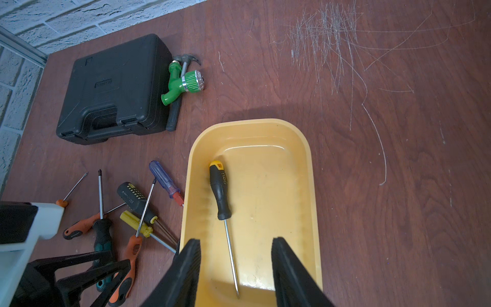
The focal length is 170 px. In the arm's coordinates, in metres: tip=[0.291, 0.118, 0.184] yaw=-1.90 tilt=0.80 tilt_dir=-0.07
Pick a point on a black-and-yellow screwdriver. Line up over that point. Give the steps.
Black-and-yellow screwdriver: at (219, 182)
Where the gripper would land: (267, 223)
Offset right in the image ≈ -0.072 m
Offset up in the image ≈ 0.056 m
Image right, in the arm's axes = (cos(yaw), sin(yaw)) = (cos(-1.90), sin(-1.90)) = (-0.323, -0.946)
Image up, in the arm's axes = (-sin(yaw), cos(yaw)) = (0.946, -0.323)
Move = offset right · image right + offset up · image up = -0.072 · (-0.323, -0.946) + 0.056 · (0.946, -0.323) = (0.076, 0.050) m
Target = tip + move = (0.291, 0.118) + (0.076, 0.050) = (0.367, 0.168) m
Length of the move = √(0.076² + 0.050²) = 0.091 m
Lined up before the move (within 0.02 m)? 0.091 ≥ 0.02, so no
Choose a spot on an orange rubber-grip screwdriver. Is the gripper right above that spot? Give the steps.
Orange rubber-grip screwdriver: at (120, 295)
Where the gripper would land: (267, 223)
Offset right in the image ≈ -0.247 m
Offset up in the image ≈ -0.112 m
Image right, in the arm's axes = (cos(yaw), sin(yaw)) = (cos(-1.90), sin(-1.90)) = (-0.323, -0.946)
Image up, in the arm's axes = (-sin(yaw), cos(yaw)) = (0.946, -0.323)
Move = offset right · image right + offset up · image up = -0.247 · (-0.323, -0.946) + (-0.112) · (0.946, -0.323) = (-0.026, 0.270) m
Target = tip + move = (0.291, 0.118) + (-0.026, 0.270) = (0.265, 0.388) m
Length of the move = √((-0.026)² + 0.270²) = 0.271 m
Lined up (within 0.02 m)? 0.271 ≥ 0.02, so no
